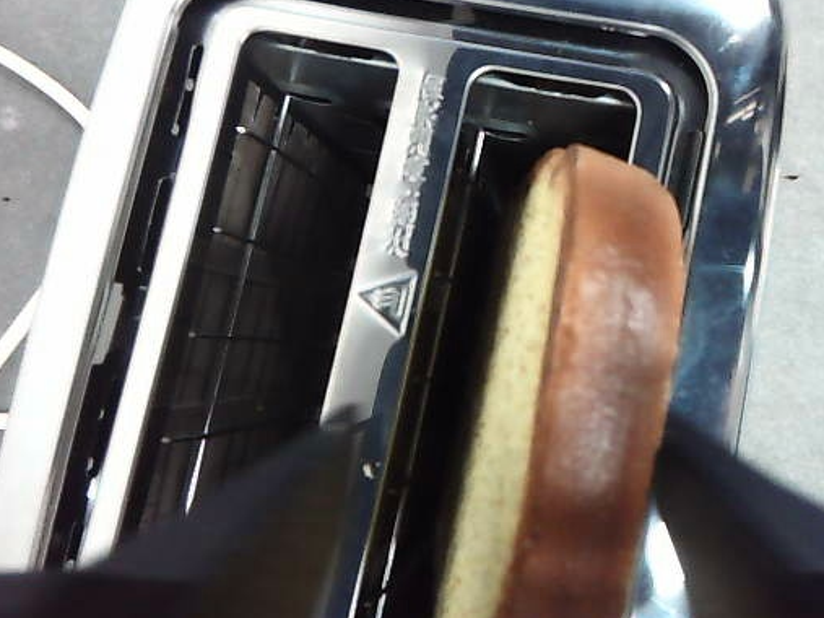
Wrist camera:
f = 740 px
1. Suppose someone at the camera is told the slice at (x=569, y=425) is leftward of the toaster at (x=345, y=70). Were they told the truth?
no
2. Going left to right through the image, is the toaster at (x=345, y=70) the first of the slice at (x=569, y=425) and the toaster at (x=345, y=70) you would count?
yes
